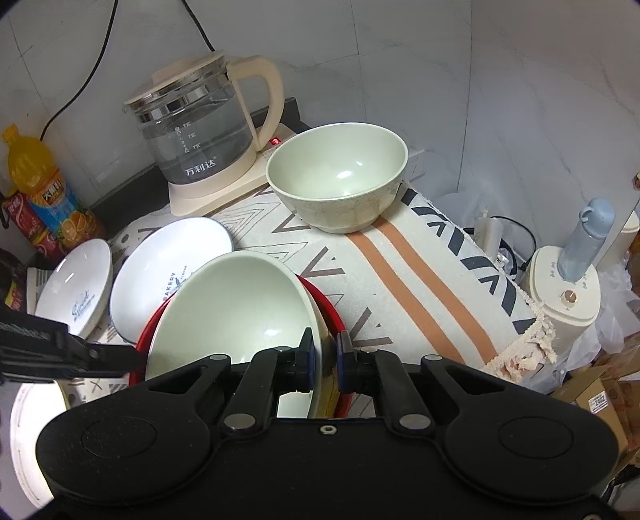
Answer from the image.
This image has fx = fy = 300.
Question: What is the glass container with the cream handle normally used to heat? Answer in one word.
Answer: Water

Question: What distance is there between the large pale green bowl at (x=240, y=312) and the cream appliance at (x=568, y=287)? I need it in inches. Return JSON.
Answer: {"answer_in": 25.4}

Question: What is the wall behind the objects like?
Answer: It is a pale, marble-patterned wall with faint grey veins.

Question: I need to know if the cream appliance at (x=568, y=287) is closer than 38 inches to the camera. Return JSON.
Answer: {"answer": true}

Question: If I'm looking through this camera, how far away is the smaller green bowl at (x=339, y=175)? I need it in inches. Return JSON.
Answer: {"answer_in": 14.5}

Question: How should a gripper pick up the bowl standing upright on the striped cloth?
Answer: Grip it gently but firmly by its rim and keep it level, since it may be breakable.

